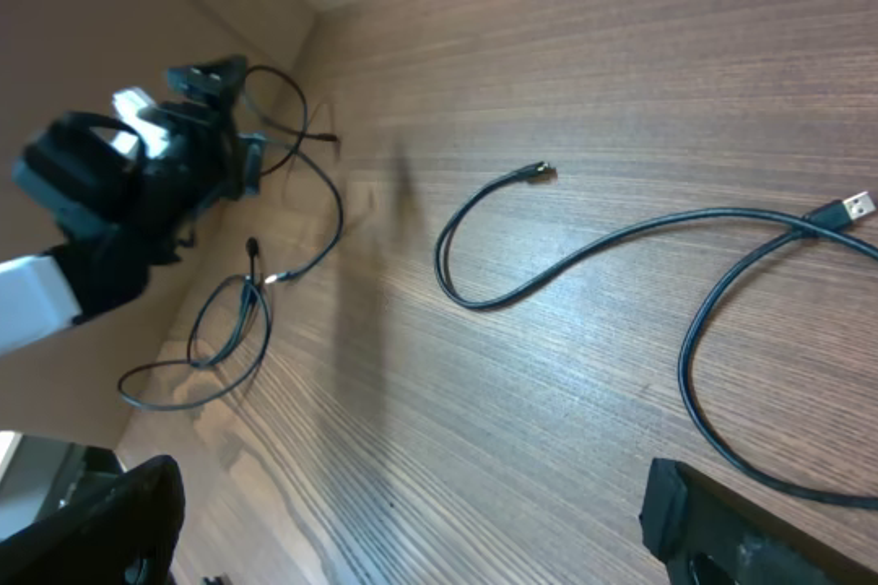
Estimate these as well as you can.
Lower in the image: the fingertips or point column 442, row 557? point column 442, row 557
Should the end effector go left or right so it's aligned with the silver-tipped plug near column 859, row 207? right
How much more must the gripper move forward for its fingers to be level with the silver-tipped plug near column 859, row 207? approximately 21.2 cm
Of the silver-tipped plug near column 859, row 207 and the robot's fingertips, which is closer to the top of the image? the silver-tipped plug near column 859, row 207
